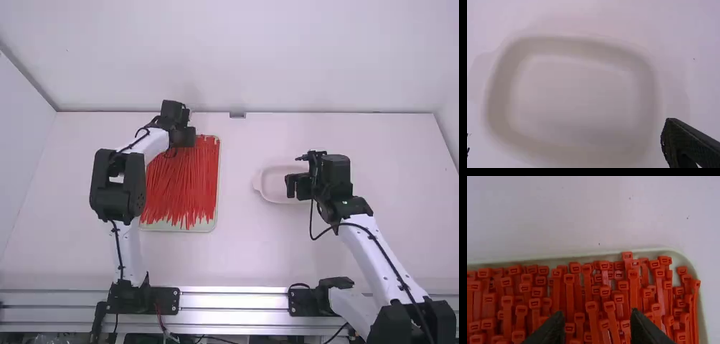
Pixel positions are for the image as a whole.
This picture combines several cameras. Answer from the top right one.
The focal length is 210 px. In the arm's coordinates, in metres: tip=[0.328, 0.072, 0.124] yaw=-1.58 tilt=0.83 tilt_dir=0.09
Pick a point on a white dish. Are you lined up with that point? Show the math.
White dish: at (573, 45)
Where the gripper would land if lowered vertically: (579, 135)
Error right in the image ≈ -0.003 m
Error up in the image ≈ 0.105 m
Image right, in the arm's axes = (cos(yaw), sin(yaw)) = (cos(-1.58), sin(-1.58)) = (-0.009, -1.000)
Image up, in the arm's axes = (-sin(yaw), cos(yaw)) = (1.000, -0.009)
Move = error right × image right + error up × image up = -0.003 × (-0.009, -1.000) + 0.105 × (1.000, -0.009) = (0.105, 0.002) m
Target = tip + move = (0.328, 0.072) + (0.105, 0.002) = (0.433, 0.074) m
Distance to move = √(0.105² + 0.002²) = 0.105 m
Lined up (within 0.02 m)? 0.105 ≥ 0.02, so no
